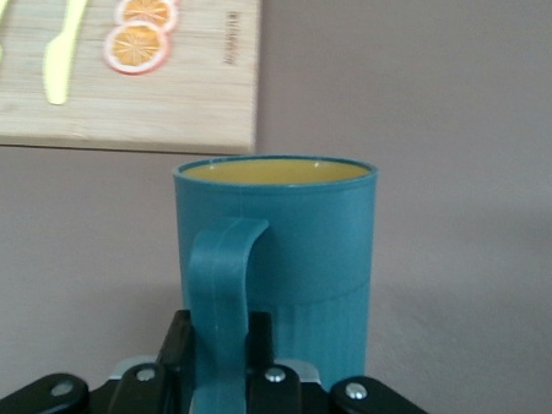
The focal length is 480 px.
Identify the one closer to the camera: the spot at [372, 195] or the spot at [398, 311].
spot at [372, 195]
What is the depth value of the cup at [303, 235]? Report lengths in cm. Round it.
15
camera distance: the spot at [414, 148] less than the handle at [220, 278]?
nope
